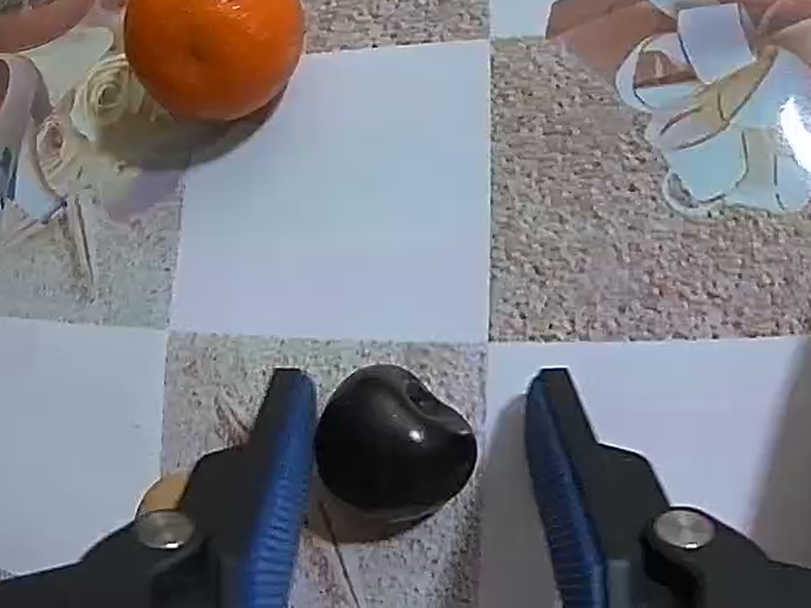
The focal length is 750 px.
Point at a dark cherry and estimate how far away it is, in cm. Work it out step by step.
Position in the image: (392, 453)
Opposite edges: (329, 399), (448, 499)
Size in pixels = √((448 − 329)² + (499 − 399)²) = 155 px
Physical size ≈ 2.6 cm
Depth = focal length × physical size / size in pixels = 750 × 2.6 / 155 = 12.6 cm
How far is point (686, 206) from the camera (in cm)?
13.2
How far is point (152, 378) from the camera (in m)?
0.15
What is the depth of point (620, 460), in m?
0.09
